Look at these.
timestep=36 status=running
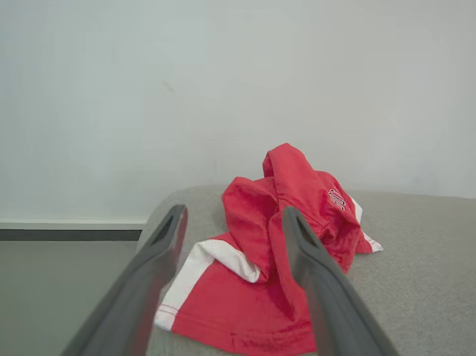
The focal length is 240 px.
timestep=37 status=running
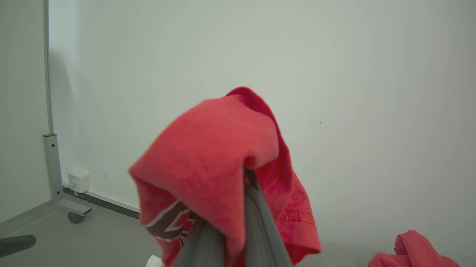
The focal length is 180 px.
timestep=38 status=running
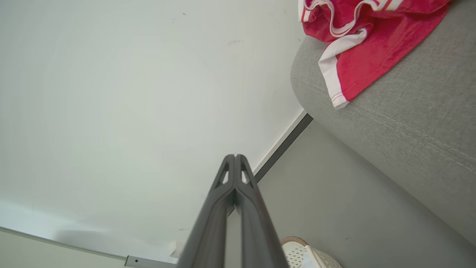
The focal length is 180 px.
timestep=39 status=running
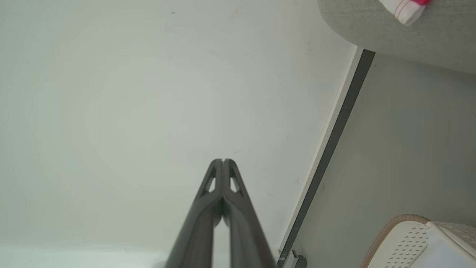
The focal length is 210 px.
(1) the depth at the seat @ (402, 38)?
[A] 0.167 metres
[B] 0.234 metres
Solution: B
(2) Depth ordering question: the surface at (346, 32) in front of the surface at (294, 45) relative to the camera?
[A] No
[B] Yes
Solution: B
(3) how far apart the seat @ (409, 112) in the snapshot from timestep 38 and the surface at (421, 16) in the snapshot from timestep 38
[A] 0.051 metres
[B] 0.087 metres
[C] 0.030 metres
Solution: B
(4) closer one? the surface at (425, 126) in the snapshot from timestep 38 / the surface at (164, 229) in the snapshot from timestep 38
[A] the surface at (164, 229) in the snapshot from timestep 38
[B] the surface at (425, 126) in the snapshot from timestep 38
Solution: B
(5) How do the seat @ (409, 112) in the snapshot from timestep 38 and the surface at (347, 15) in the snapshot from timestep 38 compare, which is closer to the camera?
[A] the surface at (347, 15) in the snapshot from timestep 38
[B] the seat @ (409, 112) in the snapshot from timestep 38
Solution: B
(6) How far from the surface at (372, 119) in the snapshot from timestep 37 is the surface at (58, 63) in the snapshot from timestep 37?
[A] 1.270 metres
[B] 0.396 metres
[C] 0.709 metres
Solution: A
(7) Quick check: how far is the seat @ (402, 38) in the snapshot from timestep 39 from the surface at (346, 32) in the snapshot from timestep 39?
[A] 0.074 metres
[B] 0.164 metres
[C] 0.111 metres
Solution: C
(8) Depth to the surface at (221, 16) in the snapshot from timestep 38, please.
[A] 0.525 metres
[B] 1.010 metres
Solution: A
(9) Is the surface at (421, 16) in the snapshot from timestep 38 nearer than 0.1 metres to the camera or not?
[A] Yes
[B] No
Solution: B
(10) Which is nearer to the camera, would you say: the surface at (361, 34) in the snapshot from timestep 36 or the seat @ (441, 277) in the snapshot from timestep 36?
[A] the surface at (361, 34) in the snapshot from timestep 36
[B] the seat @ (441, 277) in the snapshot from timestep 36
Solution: B
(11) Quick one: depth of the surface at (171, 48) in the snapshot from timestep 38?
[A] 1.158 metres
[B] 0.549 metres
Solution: B
